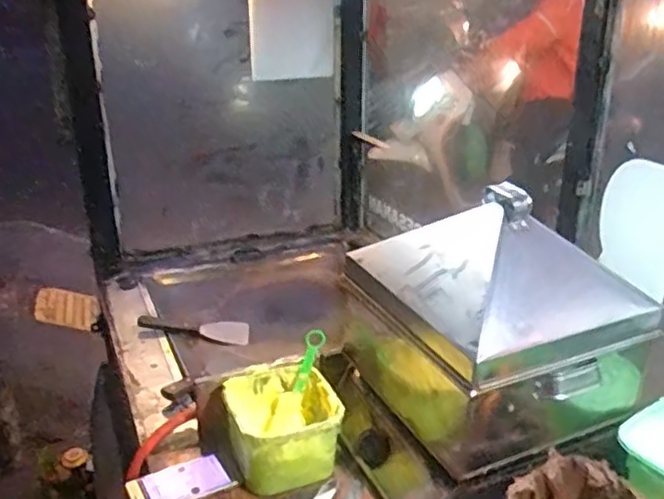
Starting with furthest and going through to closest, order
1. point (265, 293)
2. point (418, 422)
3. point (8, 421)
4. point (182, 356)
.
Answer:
point (8, 421)
point (265, 293)
point (182, 356)
point (418, 422)

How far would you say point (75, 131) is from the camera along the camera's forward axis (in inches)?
53.39

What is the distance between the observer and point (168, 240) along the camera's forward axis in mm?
1883

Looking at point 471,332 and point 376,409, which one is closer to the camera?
point 471,332

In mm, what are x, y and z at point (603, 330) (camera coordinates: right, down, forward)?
(338, 101, 838)

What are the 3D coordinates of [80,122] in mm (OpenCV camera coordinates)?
(-502, -253, 1320)

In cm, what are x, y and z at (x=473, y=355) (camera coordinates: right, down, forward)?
(15.8, 11.8, 74.9)

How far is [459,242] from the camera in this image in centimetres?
86.4

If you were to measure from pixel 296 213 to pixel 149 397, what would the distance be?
0.88 metres

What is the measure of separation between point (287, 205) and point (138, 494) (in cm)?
114.4

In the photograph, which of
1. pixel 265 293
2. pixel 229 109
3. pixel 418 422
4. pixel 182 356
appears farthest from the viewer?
pixel 229 109

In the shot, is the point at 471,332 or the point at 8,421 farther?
the point at 8,421

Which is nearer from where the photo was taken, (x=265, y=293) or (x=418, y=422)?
(x=418, y=422)

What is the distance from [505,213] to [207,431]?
549 mm

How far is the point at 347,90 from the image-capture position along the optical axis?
1.74 meters

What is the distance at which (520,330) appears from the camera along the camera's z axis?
0.78 m

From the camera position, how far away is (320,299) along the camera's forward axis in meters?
1.62

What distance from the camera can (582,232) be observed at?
1.11 meters

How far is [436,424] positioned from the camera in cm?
102.3

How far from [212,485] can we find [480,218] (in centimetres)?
52.0

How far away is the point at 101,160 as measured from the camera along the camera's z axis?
1.46 metres

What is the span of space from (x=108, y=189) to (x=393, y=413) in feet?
3.10

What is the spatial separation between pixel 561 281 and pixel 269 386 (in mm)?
460
